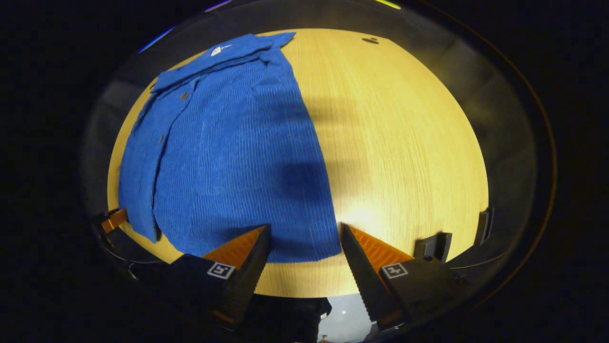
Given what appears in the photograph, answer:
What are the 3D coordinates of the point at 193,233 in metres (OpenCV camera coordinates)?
(-0.128, 0.075, 0.127)

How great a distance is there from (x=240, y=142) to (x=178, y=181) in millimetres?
102

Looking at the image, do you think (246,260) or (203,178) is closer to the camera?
(246,260)

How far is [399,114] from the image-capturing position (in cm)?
17.1

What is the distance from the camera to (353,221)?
138mm

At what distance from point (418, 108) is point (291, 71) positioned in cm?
21.7

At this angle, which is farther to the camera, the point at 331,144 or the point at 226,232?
the point at 331,144

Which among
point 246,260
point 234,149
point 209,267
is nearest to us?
point 209,267

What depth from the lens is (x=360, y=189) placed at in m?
0.146

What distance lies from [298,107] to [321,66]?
13.4 centimetres

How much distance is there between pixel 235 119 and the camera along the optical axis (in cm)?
16.3

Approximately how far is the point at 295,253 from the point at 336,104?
20.1 cm

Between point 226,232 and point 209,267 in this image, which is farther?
point 226,232

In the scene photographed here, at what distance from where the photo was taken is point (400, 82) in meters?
0.194

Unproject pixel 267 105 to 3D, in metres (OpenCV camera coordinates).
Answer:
(-0.047, -0.099, 0.167)

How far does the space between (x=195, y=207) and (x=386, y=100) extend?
11.72 inches

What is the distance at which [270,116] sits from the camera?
16.3 centimetres

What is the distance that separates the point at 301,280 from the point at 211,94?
1.047 feet

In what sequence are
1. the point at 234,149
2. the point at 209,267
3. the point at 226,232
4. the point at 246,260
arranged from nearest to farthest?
the point at 209,267, the point at 246,260, the point at 226,232, the point at 234,149

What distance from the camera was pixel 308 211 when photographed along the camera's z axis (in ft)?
0.450

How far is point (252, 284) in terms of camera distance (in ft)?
0.245

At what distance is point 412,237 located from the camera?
0.128m

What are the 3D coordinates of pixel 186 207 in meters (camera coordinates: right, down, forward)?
(-0.139, 0.043, 0.134)
